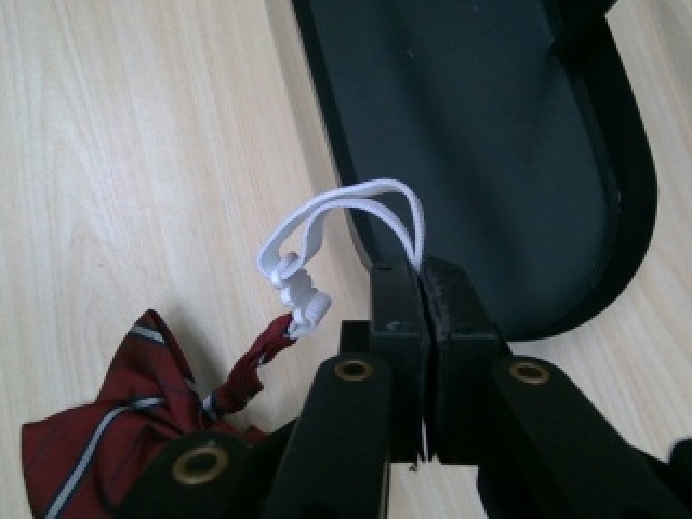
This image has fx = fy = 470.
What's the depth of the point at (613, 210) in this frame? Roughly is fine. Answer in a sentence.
The z-distance from the camera to the point at (613, 210) is 25 centimetres.
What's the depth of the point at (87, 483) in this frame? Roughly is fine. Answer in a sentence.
The z-distance from the camera to the point at (87, 483) is 21 centimetres.
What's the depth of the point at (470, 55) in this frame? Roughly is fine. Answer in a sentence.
The z-distance from the camera to the point at (470, 55) is 26 centimetres.
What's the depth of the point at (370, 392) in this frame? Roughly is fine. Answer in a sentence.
The z-distance from the camera to the point at (370, 392) is 7 centimetres.
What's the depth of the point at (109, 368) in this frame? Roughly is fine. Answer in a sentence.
The z-distance from the camera to the point at (109, 368) is 23 centimetres.
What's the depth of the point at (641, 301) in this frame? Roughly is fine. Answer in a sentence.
The z-distance from the camera to the point at (641, 301) is 25 centimetres.
